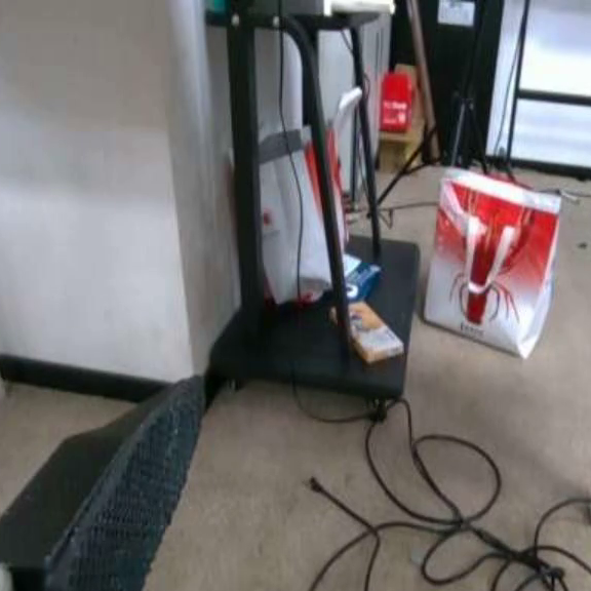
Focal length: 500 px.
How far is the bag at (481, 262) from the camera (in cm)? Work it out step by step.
True span ≈ 29.7 cm
Edges: (433, 256), (552, 272)
Apparent span = sqrt((552 - 433)^2 + (272 - 256)^2) = 120 px
Distance from the camera = focal length * true span / apparent span = 500 * 29.7 / 120 = 123.8 cm
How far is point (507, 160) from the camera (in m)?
2.61
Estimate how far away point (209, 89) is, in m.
0.95
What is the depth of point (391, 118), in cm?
232.2
